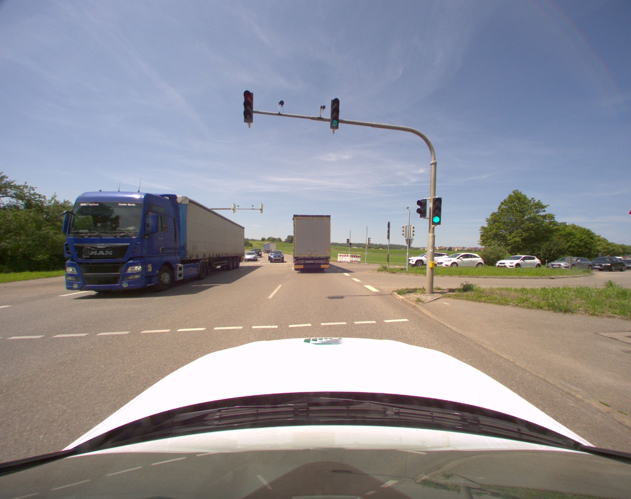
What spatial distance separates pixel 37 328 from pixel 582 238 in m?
77.6

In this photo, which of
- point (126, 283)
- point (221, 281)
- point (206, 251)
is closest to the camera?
point (126, 283)

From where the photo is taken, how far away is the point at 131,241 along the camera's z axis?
327 inches

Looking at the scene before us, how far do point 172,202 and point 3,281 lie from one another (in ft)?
31.5

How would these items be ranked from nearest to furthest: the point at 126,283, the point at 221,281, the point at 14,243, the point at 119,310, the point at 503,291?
the point at 119,310 < the point at 503,291 < the point at 126,283 < the point at 221,281 < the point at 14,243

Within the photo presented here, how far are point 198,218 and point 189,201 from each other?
3.99ft

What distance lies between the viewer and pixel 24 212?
17.4 m

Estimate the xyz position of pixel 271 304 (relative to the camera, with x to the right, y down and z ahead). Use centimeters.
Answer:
(-141, 162, 693)

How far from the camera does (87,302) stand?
24.6ft

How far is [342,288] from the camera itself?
9798 millimetres

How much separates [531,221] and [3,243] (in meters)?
52.8

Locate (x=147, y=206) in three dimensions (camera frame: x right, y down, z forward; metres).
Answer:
(-6.34, -1.51, 8.68)

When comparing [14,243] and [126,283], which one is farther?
[14,243]

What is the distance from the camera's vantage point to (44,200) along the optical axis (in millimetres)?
18487

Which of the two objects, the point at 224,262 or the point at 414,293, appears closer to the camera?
the point at 414,293

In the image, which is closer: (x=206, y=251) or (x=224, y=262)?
(x=206, y=251)

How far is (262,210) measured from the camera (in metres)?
23.1

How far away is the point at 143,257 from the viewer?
8.38 metres

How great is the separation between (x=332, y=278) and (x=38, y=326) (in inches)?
418

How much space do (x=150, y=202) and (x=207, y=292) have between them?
3917 millimetres

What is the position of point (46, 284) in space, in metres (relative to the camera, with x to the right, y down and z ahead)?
(-13.14, 1.73, 11.34)

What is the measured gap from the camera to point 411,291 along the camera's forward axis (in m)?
7.88

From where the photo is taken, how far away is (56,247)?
1855cm
